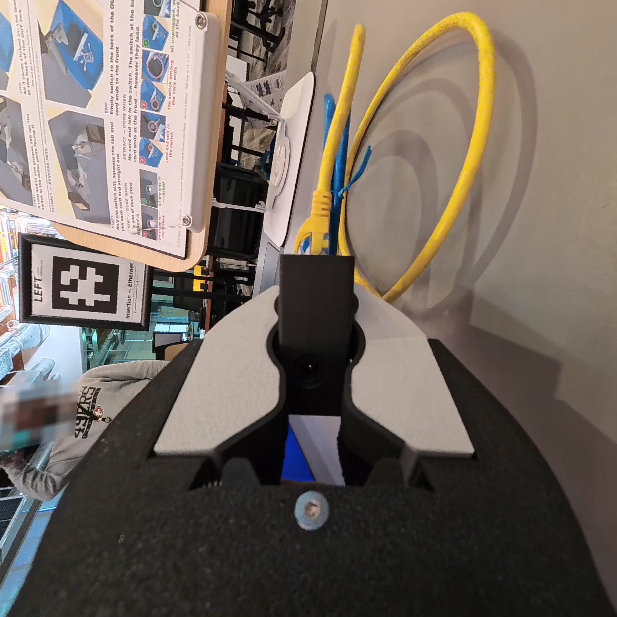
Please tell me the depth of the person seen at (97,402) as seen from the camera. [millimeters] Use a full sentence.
From where the picture was taken, the person seen at (97,402) is about 1595 mm away.
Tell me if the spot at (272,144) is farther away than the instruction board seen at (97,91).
Yes
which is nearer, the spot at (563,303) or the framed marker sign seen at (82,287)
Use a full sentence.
Between the spot at (563,303) and the framed marker sign seen at (82,287), the one closer to the camera is the spot at (563,303).
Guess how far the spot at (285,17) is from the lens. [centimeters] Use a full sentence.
In this image, the depth of the spot at (285,17) is roughly 332.9 cm.
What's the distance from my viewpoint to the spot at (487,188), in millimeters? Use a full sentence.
The distance from the camera to the spot at (487,188) is 132 mm.
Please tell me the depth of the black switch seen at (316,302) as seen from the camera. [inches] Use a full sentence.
The distance between the lens and the black switch seen at (316,302) is 3.5 in.
